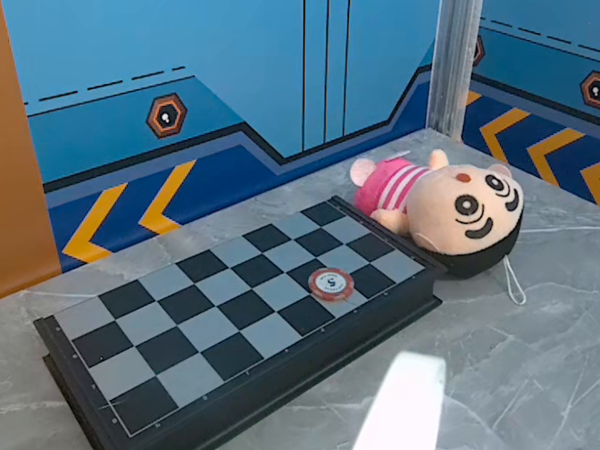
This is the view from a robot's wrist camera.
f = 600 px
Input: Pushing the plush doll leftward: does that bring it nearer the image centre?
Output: Yes.
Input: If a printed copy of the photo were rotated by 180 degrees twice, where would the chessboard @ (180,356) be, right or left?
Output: Left.
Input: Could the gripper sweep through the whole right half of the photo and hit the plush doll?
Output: Yes.
